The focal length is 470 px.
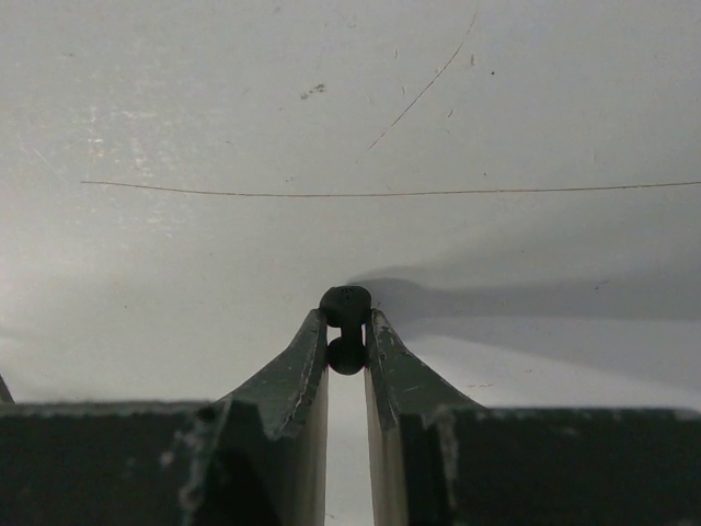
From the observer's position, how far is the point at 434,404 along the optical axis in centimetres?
7.6

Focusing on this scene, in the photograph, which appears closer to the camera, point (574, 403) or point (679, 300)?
point (679, 300)

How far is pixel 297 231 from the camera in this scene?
150 millimetres

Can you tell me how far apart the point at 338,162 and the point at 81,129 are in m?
0.090

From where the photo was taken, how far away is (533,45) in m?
0.109

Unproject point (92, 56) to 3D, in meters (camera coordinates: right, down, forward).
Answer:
(-0.078, -0.063, 0.142)

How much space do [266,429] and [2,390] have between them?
0.271m

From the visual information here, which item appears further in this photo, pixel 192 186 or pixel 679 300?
pixel 192 186

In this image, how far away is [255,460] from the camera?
0.153ft

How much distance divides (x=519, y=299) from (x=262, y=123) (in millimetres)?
91

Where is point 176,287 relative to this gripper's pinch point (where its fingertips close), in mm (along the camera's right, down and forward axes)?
(-64, -9, 26)

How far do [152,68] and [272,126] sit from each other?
1.57 inches

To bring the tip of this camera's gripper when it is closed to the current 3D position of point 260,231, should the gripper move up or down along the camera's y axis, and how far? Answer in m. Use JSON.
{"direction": "up", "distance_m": 0.028}

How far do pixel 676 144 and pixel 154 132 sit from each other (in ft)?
0.471

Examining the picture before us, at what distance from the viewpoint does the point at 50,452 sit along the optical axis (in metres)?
0.032

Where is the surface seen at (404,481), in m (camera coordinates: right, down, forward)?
(0.006, 0.024, 0.052)

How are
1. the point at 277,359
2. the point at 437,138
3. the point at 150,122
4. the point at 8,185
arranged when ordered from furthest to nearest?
the point at 8,185
the point at 150,122
the point at 437,138
the point at 277,359

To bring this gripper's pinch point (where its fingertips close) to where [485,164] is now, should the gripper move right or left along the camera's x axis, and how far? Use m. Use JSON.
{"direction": "right", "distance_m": 0.036}

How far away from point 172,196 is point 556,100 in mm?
119

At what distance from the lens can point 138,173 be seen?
0.514 ft

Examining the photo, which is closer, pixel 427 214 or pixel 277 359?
pixel 277 359

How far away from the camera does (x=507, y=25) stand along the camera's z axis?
4.27 inches

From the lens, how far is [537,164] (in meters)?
0.121

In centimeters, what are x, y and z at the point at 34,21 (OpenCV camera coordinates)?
(-9.6, -7.3, 14.2)

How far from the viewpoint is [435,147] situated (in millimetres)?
126

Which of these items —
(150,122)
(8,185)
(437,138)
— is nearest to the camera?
(437,138)

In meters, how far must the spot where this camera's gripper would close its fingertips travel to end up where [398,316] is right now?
0.017
